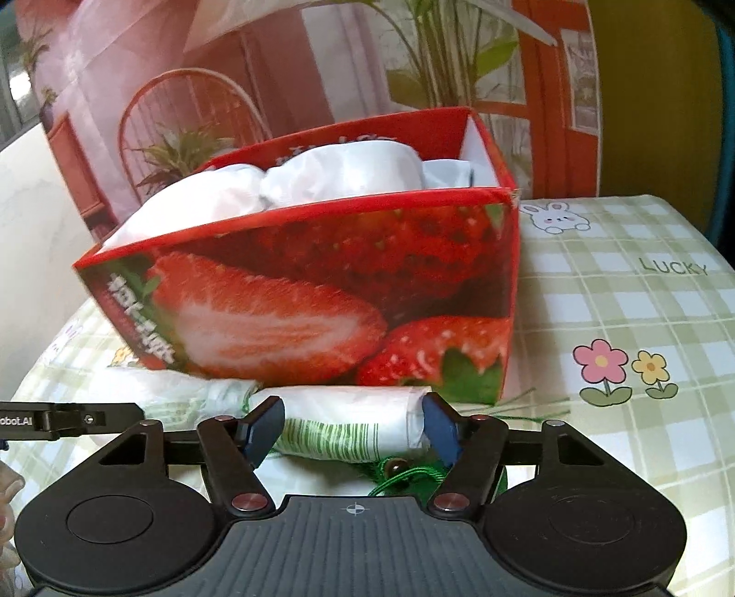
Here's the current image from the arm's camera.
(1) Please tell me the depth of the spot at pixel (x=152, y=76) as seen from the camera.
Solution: 44.9 cm.
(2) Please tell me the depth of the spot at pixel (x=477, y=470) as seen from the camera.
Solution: 6.6 cm.
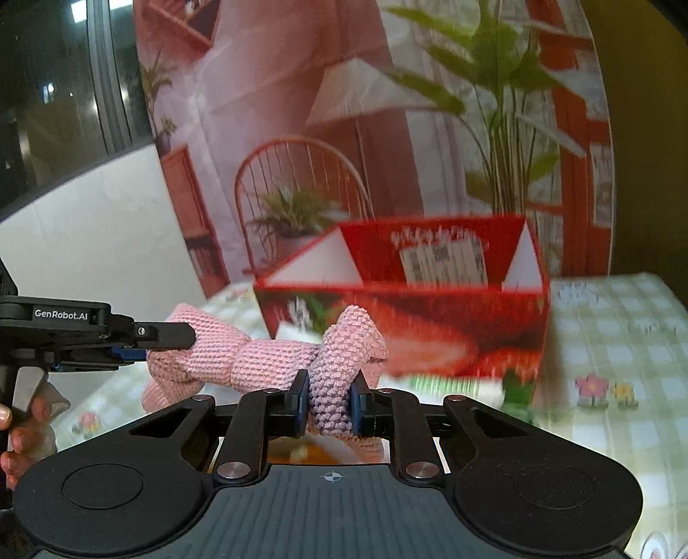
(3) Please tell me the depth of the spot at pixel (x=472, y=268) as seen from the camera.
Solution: 45.5 cm.
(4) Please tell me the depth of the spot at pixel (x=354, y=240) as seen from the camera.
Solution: 53.7 cm.
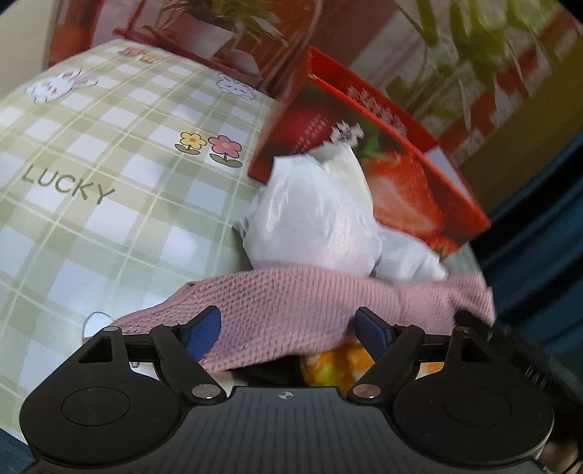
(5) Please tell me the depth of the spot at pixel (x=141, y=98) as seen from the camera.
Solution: 25.8 cm.
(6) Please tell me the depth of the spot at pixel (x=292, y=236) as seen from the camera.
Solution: 16.7 cm.
